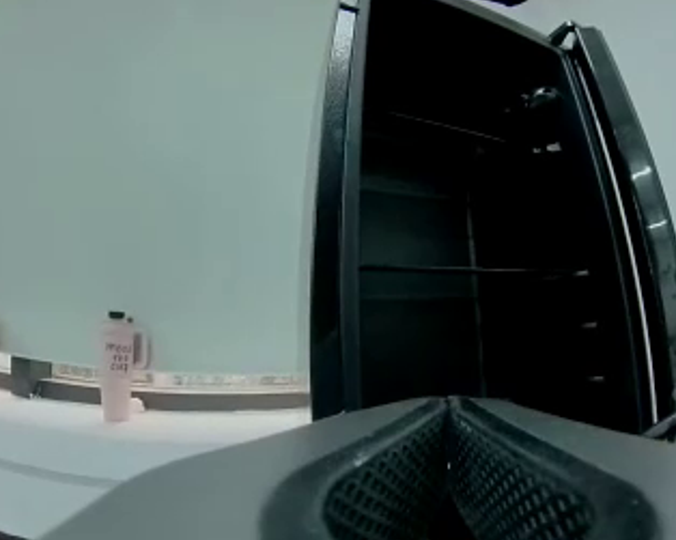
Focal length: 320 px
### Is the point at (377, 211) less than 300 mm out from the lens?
no

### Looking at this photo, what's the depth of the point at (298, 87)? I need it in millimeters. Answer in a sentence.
The point at (298, 87) appears at a camera distance of 1108 mm.

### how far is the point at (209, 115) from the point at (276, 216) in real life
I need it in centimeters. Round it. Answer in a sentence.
The point at (209, 115) lies at a distance from the point at (276, 216) of about 42 cm.

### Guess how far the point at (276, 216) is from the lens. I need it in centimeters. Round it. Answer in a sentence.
In this image, the depth of the point at (276, 216) is roughly 107 cm.

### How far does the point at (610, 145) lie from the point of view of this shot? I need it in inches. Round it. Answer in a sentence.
In camera coordinates, the point at (610, 145) has a depth of 12 in.

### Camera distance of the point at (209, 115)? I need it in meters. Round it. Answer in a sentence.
Looking through the camera, the point at (209, 115) is about 1.05 m away.

